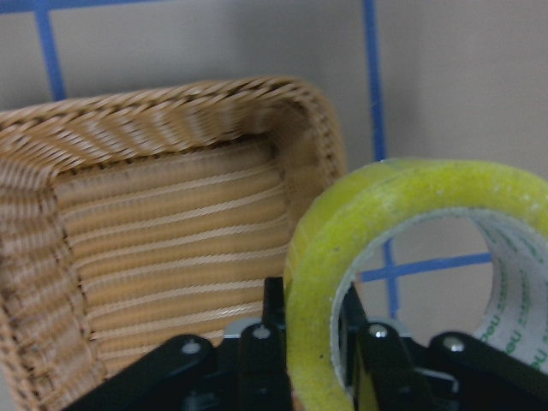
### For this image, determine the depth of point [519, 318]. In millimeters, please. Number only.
163

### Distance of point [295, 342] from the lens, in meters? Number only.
0.131

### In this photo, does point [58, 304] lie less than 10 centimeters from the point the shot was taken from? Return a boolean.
False

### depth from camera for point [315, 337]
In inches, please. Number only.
5.1

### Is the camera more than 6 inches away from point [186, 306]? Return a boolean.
True

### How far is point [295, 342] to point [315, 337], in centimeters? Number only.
0.7

